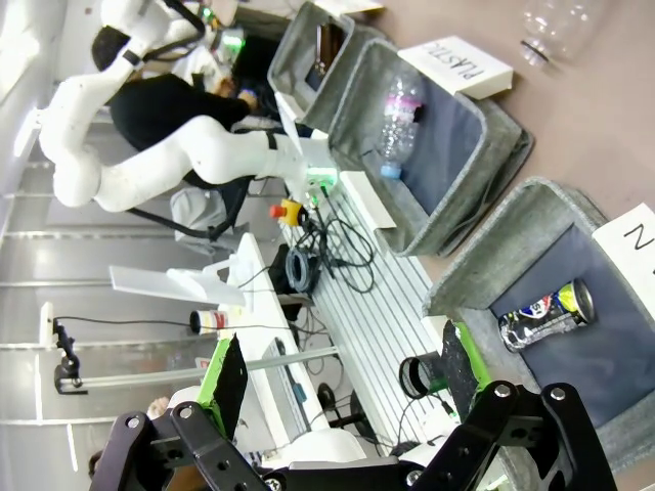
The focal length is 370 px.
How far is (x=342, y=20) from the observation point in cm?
60.4

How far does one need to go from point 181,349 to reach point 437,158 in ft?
9.075

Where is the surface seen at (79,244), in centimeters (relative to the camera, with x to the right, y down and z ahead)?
(-225.9, -7.1, 288.0)

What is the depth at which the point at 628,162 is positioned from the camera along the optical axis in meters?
0.298

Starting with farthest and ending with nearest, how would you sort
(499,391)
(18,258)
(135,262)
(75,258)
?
(135,262) → (75,258) → (18,258) → (499,391)

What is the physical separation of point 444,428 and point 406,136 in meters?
0.573

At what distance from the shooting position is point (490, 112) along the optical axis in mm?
394

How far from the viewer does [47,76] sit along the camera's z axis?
3.623m

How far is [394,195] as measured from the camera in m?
0.593

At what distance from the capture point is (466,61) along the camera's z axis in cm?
40.7

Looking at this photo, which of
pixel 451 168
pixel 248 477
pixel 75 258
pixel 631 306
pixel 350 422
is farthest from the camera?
pixel 75 258

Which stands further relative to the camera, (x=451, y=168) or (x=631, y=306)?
(x=451, y=168)

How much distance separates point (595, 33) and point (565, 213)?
0.751ft

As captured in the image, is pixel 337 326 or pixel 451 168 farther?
pixel 337 326

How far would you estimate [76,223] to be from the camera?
3013mm

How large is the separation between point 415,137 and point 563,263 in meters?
0.304

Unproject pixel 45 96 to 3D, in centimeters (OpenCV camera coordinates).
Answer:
(-390.1, -216.1, 377.9)

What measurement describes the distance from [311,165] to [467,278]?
2.009 ft

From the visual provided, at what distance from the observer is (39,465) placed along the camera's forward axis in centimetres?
152.7

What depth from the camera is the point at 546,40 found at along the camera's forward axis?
320 millimetres

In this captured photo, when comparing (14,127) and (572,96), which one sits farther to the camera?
(14,127)

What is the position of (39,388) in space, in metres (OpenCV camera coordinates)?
(-1.935, 0.910, 1.853)

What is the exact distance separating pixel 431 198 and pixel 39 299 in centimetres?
302.7
